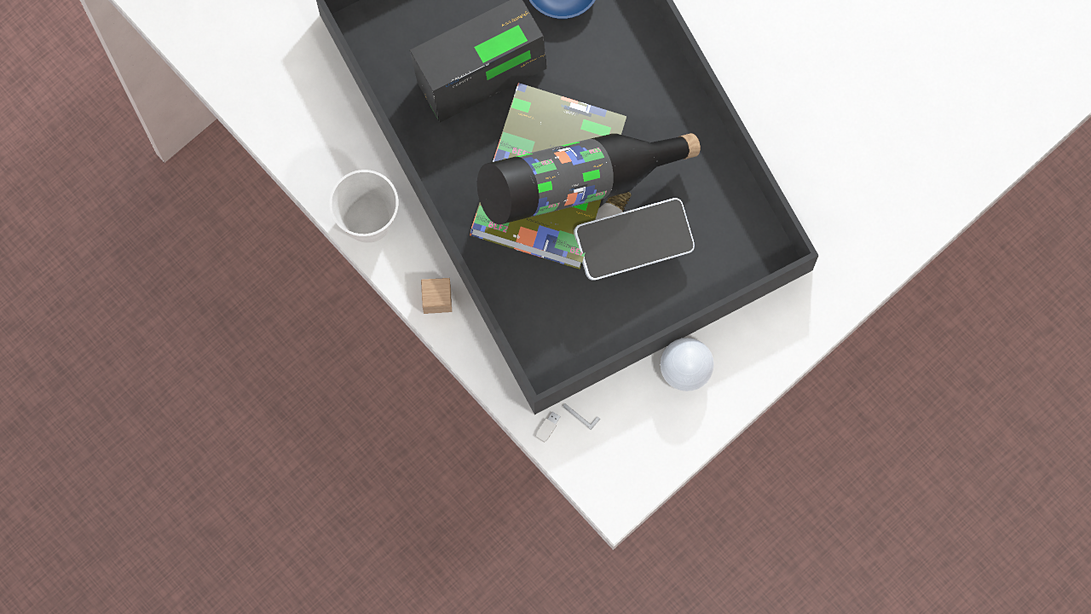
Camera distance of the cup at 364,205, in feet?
11
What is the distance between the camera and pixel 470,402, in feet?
14
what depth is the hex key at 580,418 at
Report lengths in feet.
11
